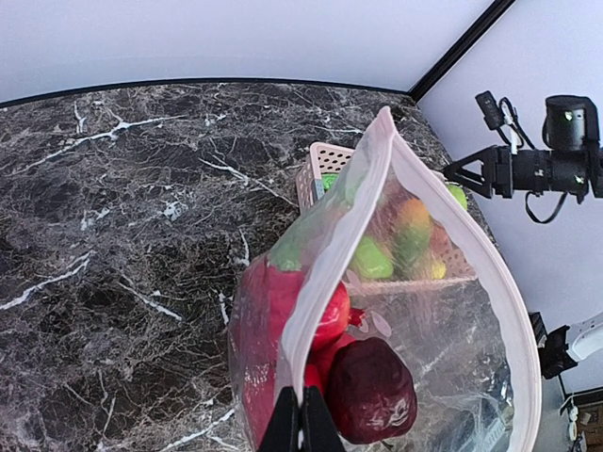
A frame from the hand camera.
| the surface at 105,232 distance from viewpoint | 351 mm |
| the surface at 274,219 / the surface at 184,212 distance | 128 mm |
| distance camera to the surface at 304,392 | 87 mm |
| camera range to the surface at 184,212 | 407 mm |
